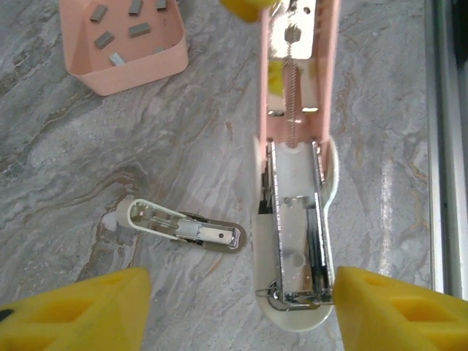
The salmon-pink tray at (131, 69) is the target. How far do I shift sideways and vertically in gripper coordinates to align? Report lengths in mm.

left 116 millimeters, then up 43 millimeters

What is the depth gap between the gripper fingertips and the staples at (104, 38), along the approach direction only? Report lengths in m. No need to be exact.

0.33 meters

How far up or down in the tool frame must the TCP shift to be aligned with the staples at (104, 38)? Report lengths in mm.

up 74 millimeters

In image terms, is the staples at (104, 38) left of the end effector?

yes

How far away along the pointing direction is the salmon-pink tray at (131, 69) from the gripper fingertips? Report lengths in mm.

251 millimeters

